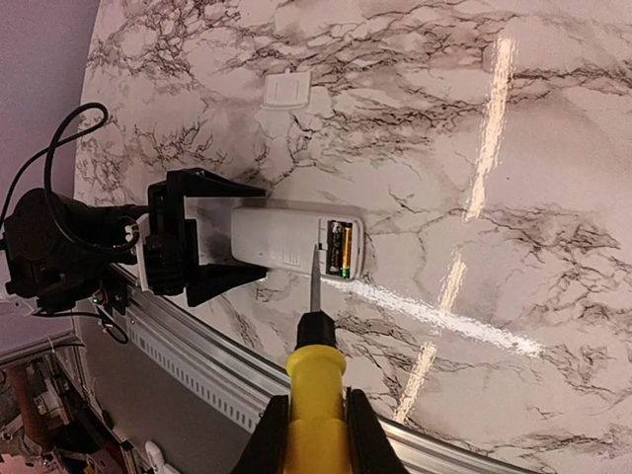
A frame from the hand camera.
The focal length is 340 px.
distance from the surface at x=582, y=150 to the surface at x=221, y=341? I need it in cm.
Straight line: 40.6 centimeters.

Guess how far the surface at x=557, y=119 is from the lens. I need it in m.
Looks like 0.184 meters.

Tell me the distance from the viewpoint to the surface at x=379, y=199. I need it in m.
I'd say 0.264 meters.

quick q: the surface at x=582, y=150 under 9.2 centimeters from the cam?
No

